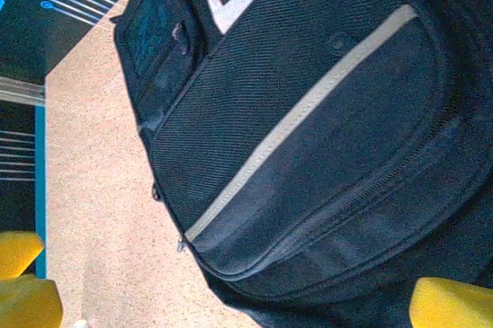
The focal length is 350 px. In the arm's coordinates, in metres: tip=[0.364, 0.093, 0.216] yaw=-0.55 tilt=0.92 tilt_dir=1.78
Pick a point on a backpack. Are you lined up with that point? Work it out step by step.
Backpack: pixel (318, 154)
Going straight down, the gripper lands at: (409, 254)
Gap right in the picture ≈ -0.039 m
Gap up in the picture ≈ 0.059 m
Picture right, in the arm's axes = (cos(yaw), sin(yaw)) = (cos(-0.55), sin(-0.55)) = (0.853, -0.523)
Picture up, in the arm's axes = (-sin(yaw), cos(yaw)) = (0.523, 0.853)
Move = gap right × picture right + gap up × picture up = -0.039 × (0.853, -0.523) + 0.059 × (0.523, 0.853) = (-0.002, 0.071) m
Target = tip + move = (0.364, 0.093) + (-0.002, 0.071) = (0.362, 0.164) m
Distance to move = √((-0.002)² + 0.071²) = 0.071 m
Lined up (within 0.02 m)? 0.071 ≥ 0.02, so no
